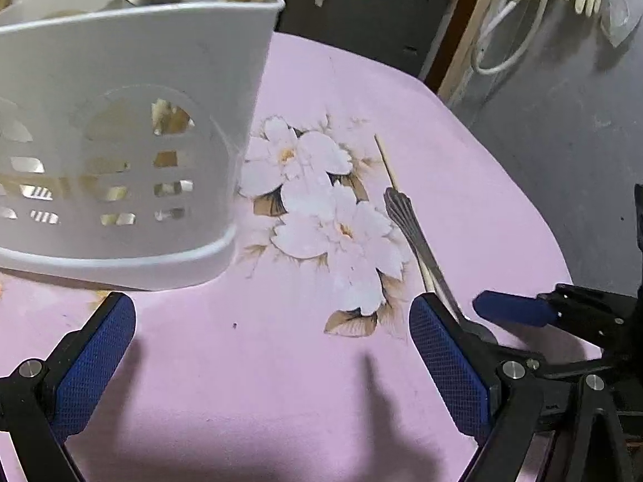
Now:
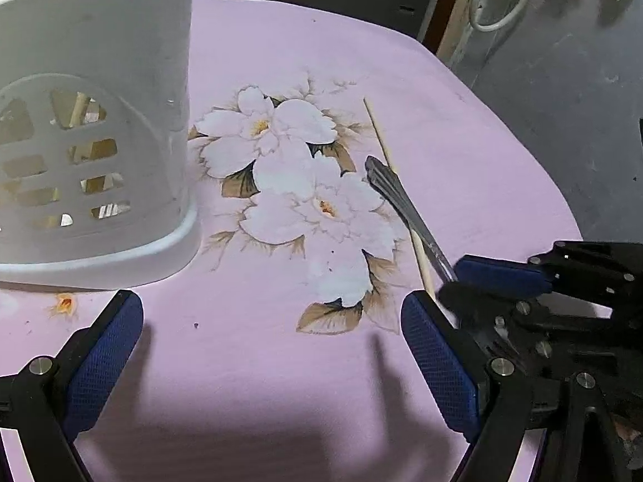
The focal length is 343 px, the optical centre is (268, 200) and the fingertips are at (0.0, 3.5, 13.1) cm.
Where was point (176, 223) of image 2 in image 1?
[221, 233]
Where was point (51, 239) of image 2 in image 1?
[108, 236]
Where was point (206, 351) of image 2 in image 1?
[245, 349]
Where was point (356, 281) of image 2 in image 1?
[371, 294]
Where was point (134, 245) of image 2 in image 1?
[182, 249]
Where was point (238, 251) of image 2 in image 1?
[270, 263]
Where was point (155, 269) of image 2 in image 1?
[197, 274]
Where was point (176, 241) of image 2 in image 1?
[219, 249]
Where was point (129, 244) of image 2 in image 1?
[177, 248]
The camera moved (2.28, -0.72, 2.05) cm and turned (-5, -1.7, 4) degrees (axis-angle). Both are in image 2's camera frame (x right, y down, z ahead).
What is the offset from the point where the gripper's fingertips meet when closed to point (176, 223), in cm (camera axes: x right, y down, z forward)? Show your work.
Match in image 1: (221, 233)
Lens distortion: small
With the camera's turn undone = (221, 233) rotated by (5, 1.7, -4) degrees = (233, 206)
Disparity in x = 233 - 176 = 57 px
Pixels from centre = 233 - 268 = -35 px
Depth = (focal length * move right - pixels from centre * move ahead) / disparity = (343 * 2.28 - (-35) * 2.05) / 57 = (782.04 - (-71.75)) / 57 = 853.79 / 57 = 15.0 cm
Right of the camera: about -4.2 cm
Down from the camera: about 1.0 cm
From the fingertips = (right, down, depth) - fingertips = (-4.2, 1.0, 15.0) - (0.0, 3.5, 13.1) = (-4.2, -2.5, 1.9) cm
Would the fingertips close on that exact spot? no
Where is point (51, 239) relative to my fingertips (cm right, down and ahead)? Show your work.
Match in image 1: (108, 236)
Lens distortion: too large to triangulate
Depth by eye: about 11.2 cm
Right of the camera: about -8.4 cm
Down from the camera: about 1.5 cm
From the fingertips = (right, down, depth) - fingertips = (-8.4, 1.5, 11.2) - (0.0, 3.5, 13.1) = (-8.4, -2.0, -1.9) cm
Would the fingertips close on that exact spot? no
